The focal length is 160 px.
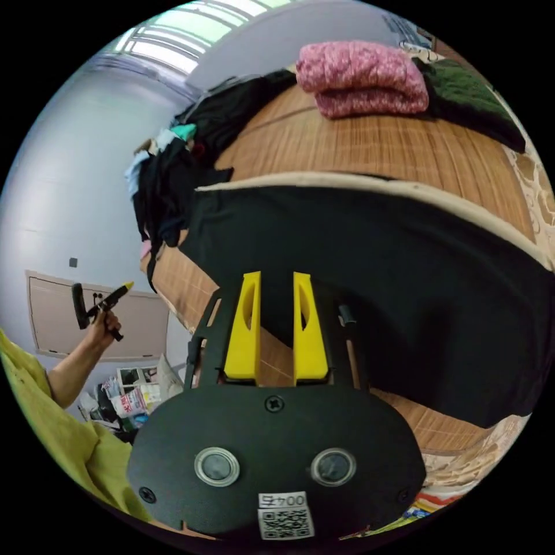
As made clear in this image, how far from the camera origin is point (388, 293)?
0.580 feet

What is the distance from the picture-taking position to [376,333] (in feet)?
0.587

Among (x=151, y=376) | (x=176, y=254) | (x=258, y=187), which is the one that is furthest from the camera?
(x=151, y=376)

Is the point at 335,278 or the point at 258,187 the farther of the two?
the point at 258,187

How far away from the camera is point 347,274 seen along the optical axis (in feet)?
0.711

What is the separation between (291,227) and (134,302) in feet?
7.617

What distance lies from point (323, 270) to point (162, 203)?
778 mm

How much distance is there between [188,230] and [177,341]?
79.22 inches

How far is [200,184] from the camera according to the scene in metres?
0.521

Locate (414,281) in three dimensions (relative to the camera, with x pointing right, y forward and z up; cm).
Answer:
(17.3, 15.8, 0.1)

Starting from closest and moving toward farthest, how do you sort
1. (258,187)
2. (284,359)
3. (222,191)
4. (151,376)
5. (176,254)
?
(284,359) < (258,187) < (222,191) < (176,254) < (151,376)

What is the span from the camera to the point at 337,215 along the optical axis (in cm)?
23.1

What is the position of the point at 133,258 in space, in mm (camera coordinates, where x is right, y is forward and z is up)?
(-1709, 1455, 280)

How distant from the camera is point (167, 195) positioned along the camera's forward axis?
540mm

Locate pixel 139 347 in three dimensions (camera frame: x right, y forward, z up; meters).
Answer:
(-2.114, 1.824, -1.000)

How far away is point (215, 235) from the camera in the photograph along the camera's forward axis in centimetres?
42.4

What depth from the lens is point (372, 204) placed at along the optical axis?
198 millimetres

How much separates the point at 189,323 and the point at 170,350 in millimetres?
2374

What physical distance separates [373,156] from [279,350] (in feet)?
1.303

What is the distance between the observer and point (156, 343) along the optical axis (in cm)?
205.1

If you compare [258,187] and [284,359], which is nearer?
[284,359]

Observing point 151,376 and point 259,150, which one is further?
point 151,376

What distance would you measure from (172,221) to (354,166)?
0.740 meters
